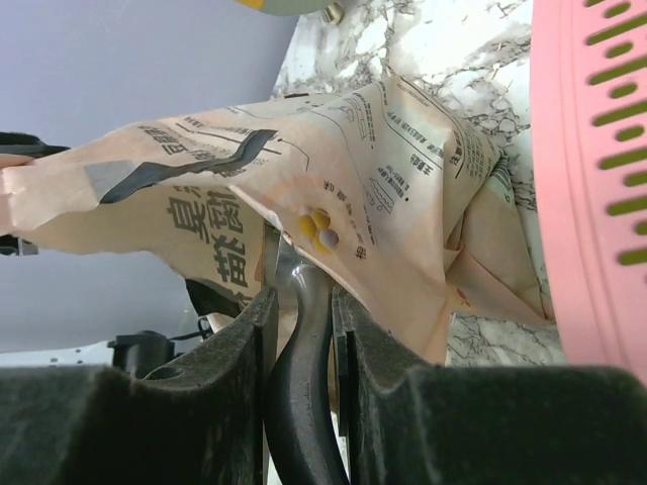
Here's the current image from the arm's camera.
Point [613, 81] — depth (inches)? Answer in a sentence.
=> That's 4.3 inches.
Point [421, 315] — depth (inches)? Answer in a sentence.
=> That's 5.8 inches.
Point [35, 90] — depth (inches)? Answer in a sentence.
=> That's 23.0 inches.
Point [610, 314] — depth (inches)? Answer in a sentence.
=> That's 3.8 inches.
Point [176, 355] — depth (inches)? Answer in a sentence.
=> That's 22.6 inches.
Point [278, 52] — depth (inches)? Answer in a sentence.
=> That's 26.4 inches.
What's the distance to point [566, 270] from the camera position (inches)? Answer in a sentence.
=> I'd estimate 4.5 inches.
